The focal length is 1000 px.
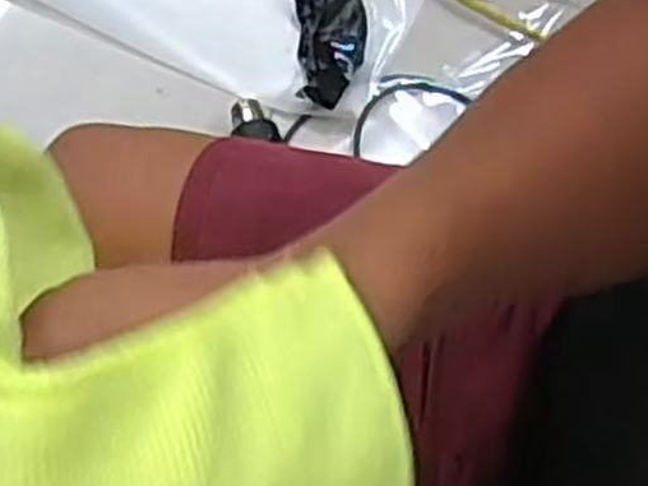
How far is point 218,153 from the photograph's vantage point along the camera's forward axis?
22.07 inches

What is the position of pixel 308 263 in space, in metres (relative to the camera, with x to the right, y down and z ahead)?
(-0.005, 0.005, 0.267)

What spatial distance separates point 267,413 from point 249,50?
946 millimetres

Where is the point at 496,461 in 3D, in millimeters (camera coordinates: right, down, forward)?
(73, 94, 461)

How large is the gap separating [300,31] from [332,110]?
10.9 cm

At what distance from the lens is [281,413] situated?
241 millimetres

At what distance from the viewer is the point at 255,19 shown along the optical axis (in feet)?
3.794

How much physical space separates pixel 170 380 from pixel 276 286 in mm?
42

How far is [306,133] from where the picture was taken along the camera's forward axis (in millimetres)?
1106

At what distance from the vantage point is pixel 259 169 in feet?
1.817

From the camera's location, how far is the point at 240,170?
549 millimetres

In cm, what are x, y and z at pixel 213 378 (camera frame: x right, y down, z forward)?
(-2.6, 3.0, 22.9)

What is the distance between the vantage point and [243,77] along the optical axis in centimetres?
113.0

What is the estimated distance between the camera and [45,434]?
0.650 ft

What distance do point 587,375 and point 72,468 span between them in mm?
295

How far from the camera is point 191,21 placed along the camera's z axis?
1.157 m
